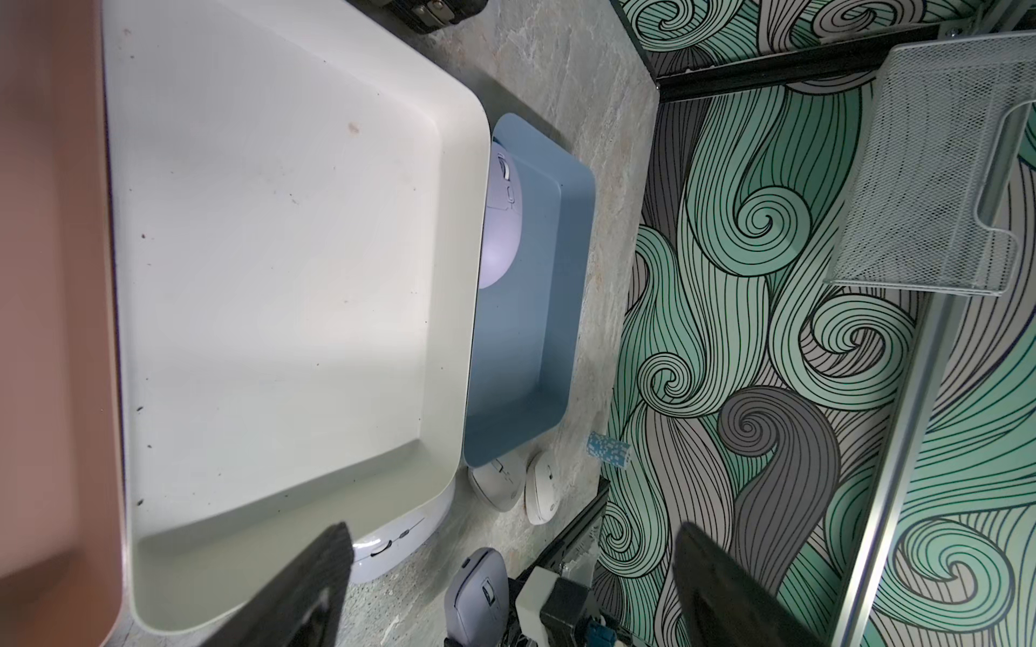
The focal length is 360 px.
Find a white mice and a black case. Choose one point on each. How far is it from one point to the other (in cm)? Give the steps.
White mice: at (541, 479), depth: about 46.6 cm
Black case: at (429, 21), depth: about 21.5 cm
Offset across the image: about 36.2 cm
Depth offset = 46.6 - 21.5 = 25.1 cm
Straight-line distance = sqrt(offset across the image^2 + depth offset^2) = sqrt(36.2^2 + 25.1^2) = 44.1 cm
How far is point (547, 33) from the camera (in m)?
0.35
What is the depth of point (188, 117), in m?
0.16
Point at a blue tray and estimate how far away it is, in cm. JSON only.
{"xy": [526, 308], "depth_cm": 40.5}
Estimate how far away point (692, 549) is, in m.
0.08
